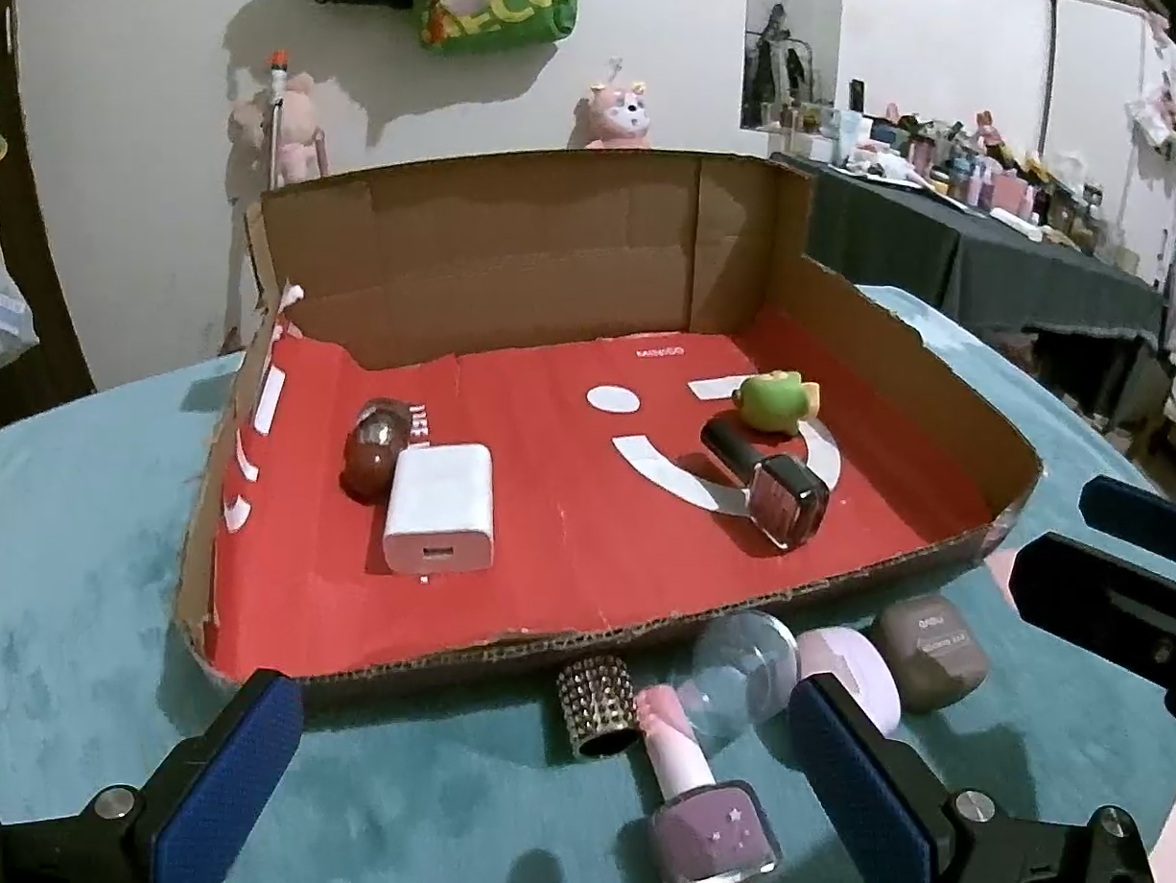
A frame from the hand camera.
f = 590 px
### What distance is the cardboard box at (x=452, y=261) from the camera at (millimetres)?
Estimated at 352 millimetres.

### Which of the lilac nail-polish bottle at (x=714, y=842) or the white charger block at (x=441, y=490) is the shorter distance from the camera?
The lilac nail-polish bottle.

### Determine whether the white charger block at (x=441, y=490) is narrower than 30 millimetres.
nope

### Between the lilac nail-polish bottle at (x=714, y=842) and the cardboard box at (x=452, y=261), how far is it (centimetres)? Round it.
They're about 34 centimetres apart.

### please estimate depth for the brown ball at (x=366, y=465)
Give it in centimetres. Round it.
I'd estimate 28 centimetres.

